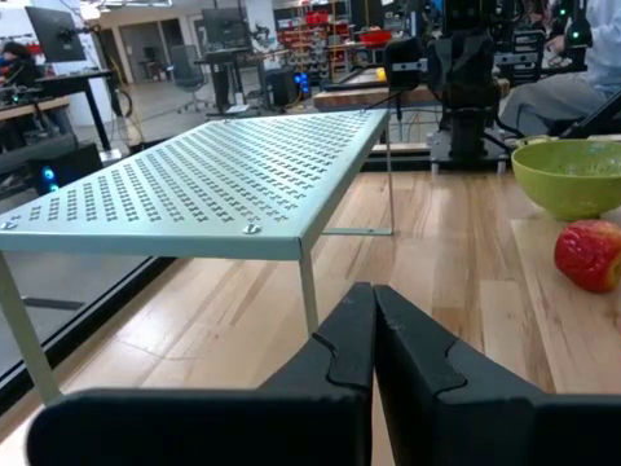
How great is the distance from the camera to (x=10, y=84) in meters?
2.702

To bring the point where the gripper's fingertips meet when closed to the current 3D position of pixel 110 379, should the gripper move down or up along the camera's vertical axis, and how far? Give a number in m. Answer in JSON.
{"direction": "down", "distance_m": 0.101}

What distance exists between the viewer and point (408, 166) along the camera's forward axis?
2.434 ft

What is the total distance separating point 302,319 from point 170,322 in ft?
0.430

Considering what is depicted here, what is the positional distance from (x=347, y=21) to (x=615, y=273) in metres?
3.566

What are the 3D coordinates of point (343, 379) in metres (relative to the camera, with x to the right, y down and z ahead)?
(0.005, 0.021, 0.060)

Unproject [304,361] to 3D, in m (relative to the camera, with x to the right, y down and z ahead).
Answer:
(-0.001, 0.020, 0.066)

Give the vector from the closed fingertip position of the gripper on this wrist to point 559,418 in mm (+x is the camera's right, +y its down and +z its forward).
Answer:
(4, -5, -76)

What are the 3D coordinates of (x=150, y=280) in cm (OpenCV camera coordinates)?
(-18.4, 5.5, 49.4)

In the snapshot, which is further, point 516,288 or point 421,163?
point 421,163

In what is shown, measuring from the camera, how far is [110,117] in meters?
4.045

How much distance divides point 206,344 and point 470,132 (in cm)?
53.7

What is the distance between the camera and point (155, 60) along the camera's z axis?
4.144 m

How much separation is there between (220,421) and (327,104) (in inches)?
78.21

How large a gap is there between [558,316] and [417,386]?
1.124 feet

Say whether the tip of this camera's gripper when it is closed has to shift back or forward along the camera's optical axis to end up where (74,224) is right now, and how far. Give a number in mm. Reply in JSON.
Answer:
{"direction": "forward", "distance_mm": 146}

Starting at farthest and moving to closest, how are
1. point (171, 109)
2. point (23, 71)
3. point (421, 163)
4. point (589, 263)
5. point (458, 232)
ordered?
point (171, 109), point (23, 71), point (421, 163), point (458, 232), point (589, 263)

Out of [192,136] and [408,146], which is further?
[408,146]

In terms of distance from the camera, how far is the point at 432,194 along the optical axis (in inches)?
24.37

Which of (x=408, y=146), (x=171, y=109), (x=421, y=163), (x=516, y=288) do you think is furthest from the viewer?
(x=171, y=109)

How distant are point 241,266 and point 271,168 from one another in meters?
0.216

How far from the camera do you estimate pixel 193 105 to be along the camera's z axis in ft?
13.283

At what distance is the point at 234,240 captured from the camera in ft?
0.687

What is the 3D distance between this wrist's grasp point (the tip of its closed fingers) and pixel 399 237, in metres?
0.414

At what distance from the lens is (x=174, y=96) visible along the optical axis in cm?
421.2

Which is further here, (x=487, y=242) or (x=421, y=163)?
(x=421, y=163)

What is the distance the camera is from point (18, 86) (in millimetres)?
2754
